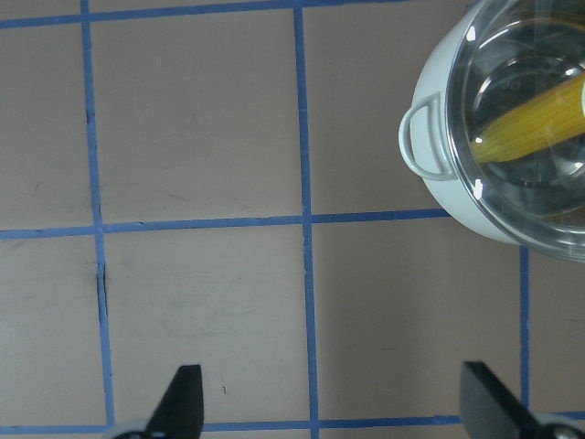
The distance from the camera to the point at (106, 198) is 48.3 centimetres.
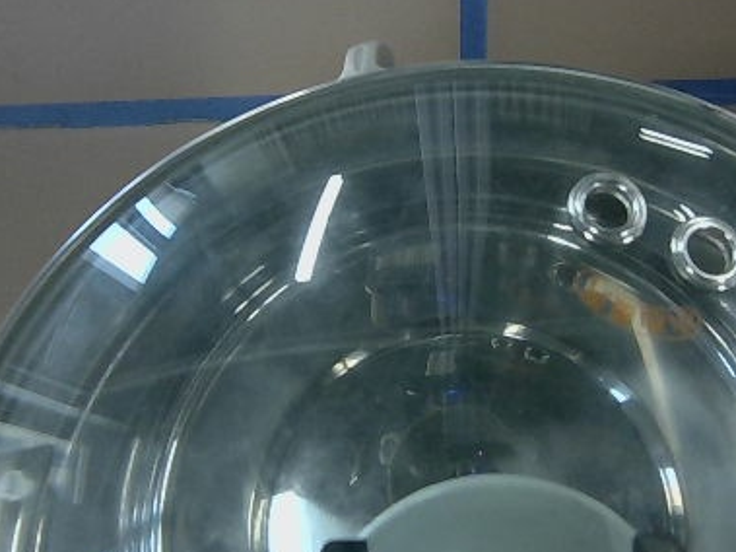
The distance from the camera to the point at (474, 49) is 33.1 centimetres.
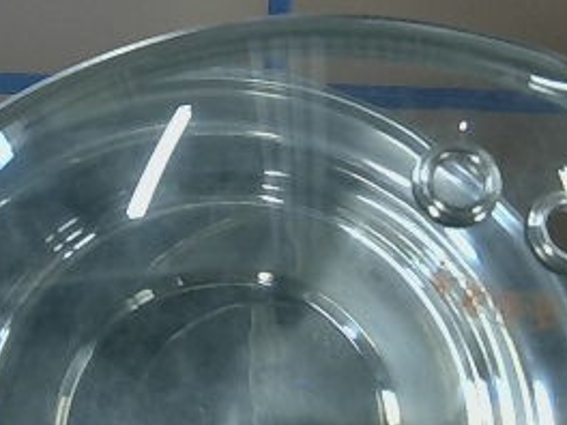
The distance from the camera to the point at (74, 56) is 42.8 centimetres.
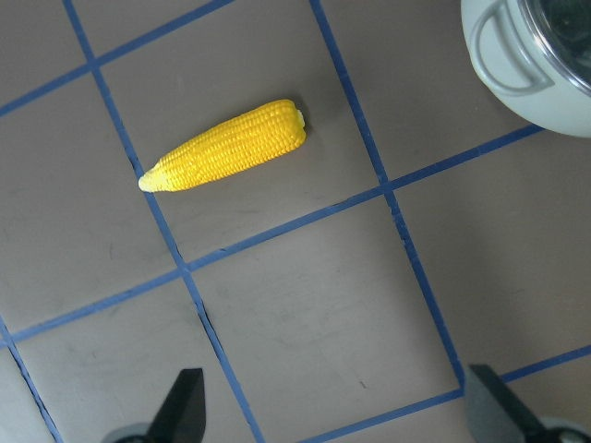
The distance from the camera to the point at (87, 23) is 45.0 centimetres.
